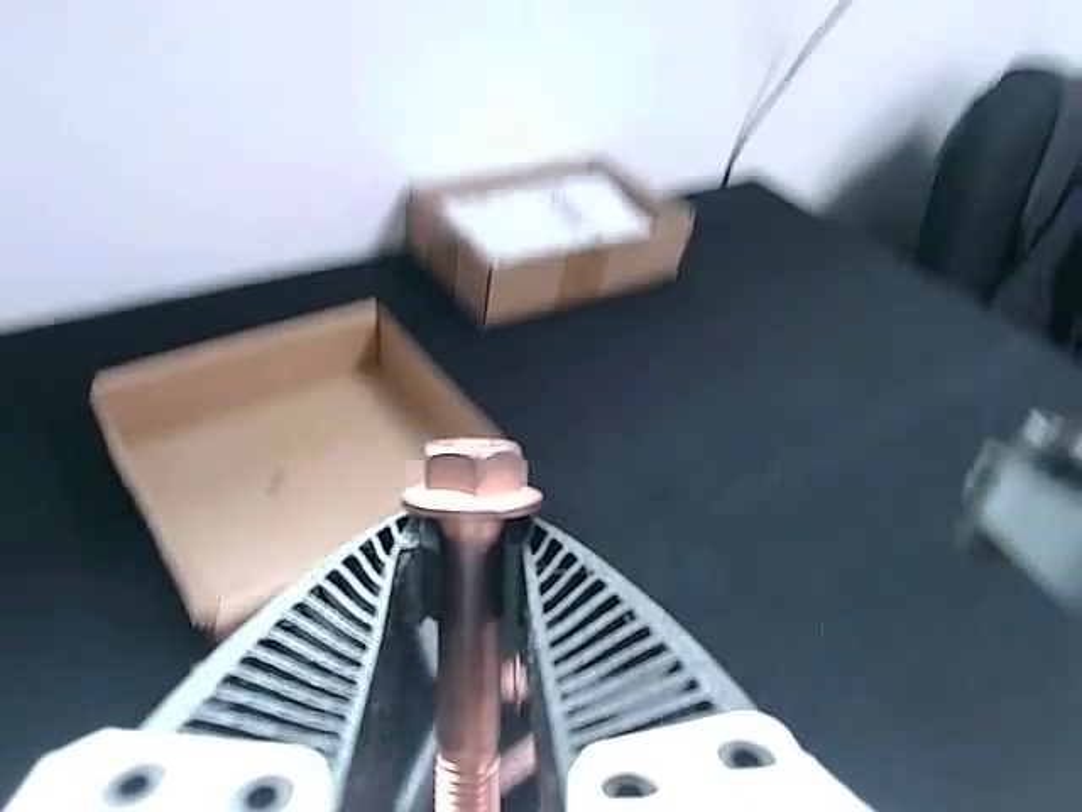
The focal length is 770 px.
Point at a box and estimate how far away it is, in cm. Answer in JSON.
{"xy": [256, 440], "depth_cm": 46.0}
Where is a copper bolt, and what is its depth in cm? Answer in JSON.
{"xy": [469, 584], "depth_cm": 12.0}
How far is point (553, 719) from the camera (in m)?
0.084
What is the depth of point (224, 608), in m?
0.356
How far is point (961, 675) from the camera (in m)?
0.425
